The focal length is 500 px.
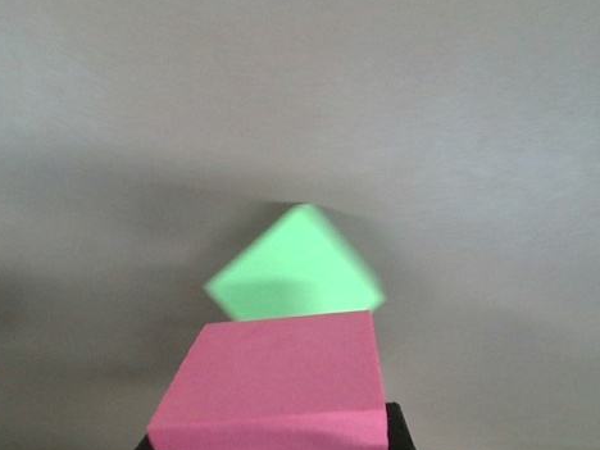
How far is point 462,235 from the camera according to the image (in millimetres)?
283

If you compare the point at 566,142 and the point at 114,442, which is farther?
the point at 114,442

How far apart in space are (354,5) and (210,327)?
19.6cm

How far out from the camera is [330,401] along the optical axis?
11.8 centimetres

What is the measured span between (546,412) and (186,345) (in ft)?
0.730

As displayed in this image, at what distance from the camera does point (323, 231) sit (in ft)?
0.753

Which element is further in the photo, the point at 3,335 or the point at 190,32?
the point at 3,335

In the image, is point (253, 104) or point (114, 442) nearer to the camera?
point (253, 104)

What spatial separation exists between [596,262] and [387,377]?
13.9 cm

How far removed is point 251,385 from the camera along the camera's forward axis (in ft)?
0.424

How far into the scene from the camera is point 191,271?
29.5 centimetres

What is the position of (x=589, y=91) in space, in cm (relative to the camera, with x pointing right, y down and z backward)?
(16.0, -7.4, -27.0)

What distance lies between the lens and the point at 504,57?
27.1cm

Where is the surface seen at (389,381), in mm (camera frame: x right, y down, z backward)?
(54, 95, -295)

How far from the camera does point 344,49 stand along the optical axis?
0.906 ft

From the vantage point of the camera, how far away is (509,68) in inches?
10.69

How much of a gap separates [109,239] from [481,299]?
22.2 cm

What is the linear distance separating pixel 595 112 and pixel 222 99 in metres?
0.208

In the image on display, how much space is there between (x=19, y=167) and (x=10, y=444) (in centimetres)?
17.6

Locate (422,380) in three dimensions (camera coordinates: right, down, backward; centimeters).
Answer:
(7.4, 9.4, -29.4)

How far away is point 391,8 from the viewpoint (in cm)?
27.2
